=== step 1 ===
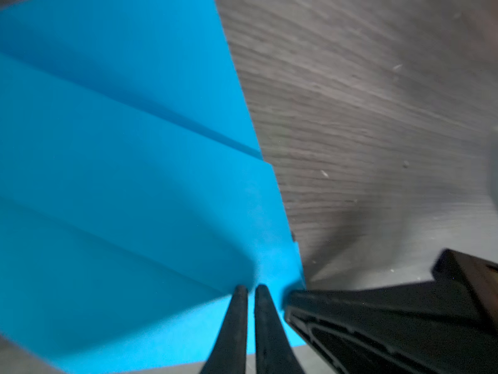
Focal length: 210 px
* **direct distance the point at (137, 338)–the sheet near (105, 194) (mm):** 61
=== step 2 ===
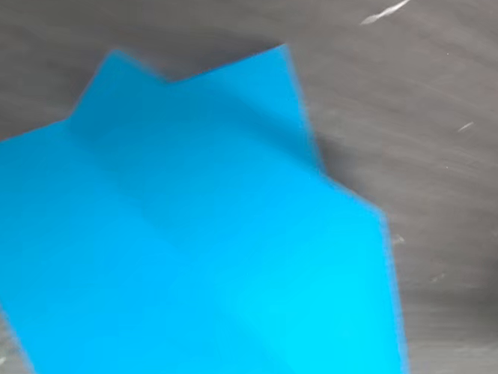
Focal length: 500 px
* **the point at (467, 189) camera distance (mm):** 210
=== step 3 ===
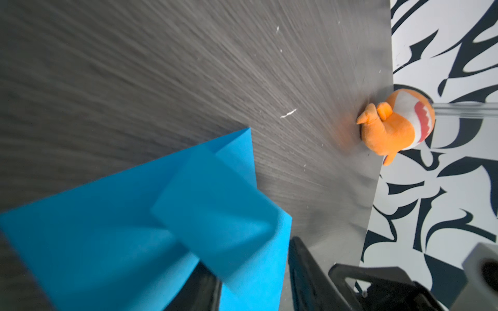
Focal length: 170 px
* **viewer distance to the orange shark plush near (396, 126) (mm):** 326
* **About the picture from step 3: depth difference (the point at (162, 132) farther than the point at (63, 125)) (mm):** 21
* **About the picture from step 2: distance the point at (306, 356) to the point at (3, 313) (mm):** 93
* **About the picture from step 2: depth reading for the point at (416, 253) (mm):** 204
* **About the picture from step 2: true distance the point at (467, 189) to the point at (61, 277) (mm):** 157
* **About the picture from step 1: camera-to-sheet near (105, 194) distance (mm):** 64
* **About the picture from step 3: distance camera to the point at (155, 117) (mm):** 72
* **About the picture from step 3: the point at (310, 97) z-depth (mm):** 167
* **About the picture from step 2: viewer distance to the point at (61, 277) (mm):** 159
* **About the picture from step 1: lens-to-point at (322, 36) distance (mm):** 76
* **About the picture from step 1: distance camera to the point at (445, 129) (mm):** 127
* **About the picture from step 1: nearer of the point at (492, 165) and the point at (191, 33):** point at (191, 33)
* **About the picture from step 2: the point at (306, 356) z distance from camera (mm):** 187
